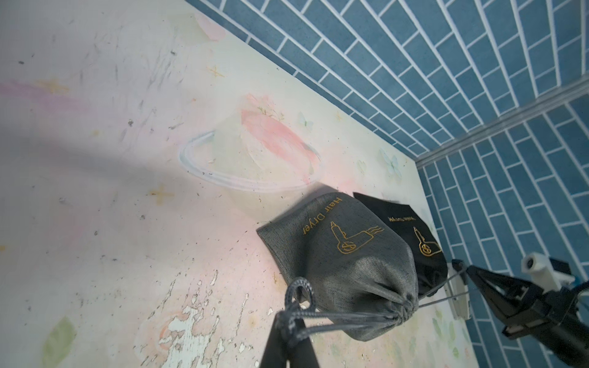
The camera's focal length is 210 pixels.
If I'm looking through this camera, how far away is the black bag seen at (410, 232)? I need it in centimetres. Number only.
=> 41.6
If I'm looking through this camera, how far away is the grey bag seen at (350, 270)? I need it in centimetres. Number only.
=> 23.3
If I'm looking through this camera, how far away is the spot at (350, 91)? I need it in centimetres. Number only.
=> 53.5
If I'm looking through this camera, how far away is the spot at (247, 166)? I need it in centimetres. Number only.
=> 31.1
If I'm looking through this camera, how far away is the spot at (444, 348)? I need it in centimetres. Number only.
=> 49.1
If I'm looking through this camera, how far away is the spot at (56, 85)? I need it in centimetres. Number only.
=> 20.5
